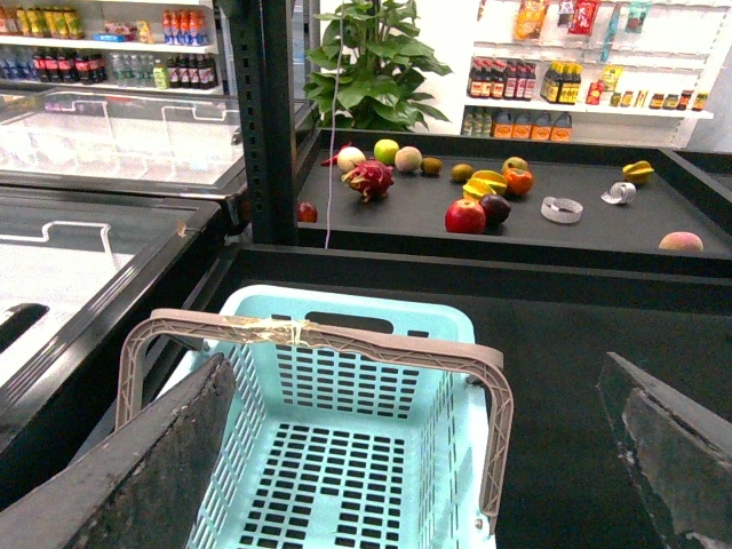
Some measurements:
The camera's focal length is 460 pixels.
how much further back is the spot at (x=483, y=237) compared to the spot at (x=485, y=488)
Answer:
Approximately 69.1 centimetres.
What distance separates the basket seen at (x=342, y=333) from the camera?
Answer:
That's 32.1 centimetres.
Can you tell if the spot at (x=326, y=471) is closer to the camera than the spot at (x=197, y=447)? Yes or no?
Answer:
No.
Please compare the spot at (x=209, y=283) and the spot at (x=707, y=415) and say which is nearer to the camera.
Answer:
The nearer one is the spot at (x=707, y=415).
